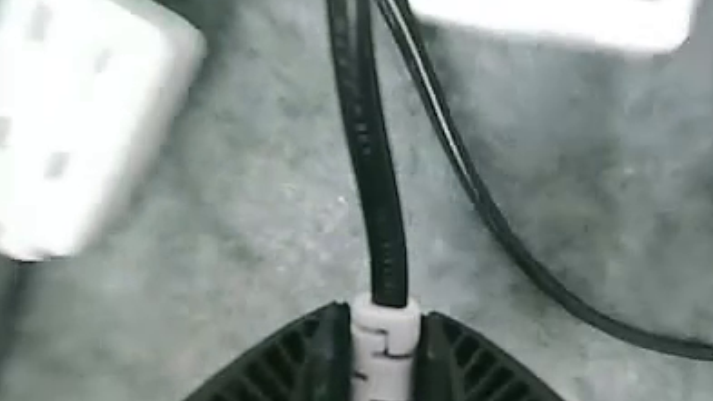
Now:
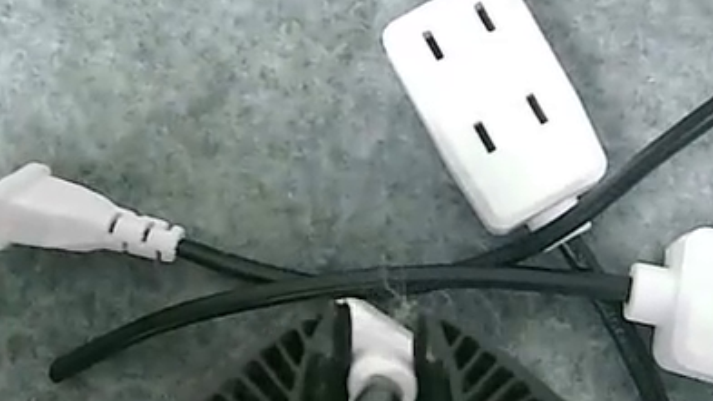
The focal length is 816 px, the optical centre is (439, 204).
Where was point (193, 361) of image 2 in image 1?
out of view
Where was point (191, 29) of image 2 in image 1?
out of view
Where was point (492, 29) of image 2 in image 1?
out of view
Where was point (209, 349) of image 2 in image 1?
out of view
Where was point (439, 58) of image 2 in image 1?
out of view
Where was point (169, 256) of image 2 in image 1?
out of view
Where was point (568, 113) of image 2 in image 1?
out of view
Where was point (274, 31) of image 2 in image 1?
out of view
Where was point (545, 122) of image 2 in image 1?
out of view
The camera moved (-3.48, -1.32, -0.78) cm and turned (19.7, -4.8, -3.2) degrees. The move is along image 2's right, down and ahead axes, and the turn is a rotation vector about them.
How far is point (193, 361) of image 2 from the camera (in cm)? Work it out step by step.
In image 1: out of view, so can't triangulate
Depth by eye ~ 18.2 cm
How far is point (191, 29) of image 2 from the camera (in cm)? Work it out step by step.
In image 1: out of view, so can't triangulate
Depth by eye ~ 19.6 cm
